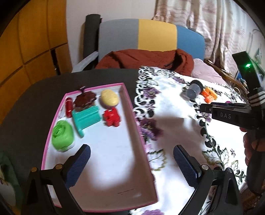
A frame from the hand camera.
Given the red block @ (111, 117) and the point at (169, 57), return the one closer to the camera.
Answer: The red block @ (111, 117), by the look of it.
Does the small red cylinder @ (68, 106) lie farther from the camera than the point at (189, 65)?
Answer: Nope.
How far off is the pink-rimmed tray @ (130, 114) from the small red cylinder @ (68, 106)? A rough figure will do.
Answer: Roughly 17cm in a straight line.
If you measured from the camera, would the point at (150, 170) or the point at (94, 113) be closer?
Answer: Should be the point at (150, 170).
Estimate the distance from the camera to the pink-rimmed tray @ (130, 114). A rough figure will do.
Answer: 22cm.
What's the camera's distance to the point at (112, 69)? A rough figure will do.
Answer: 44cm or so.
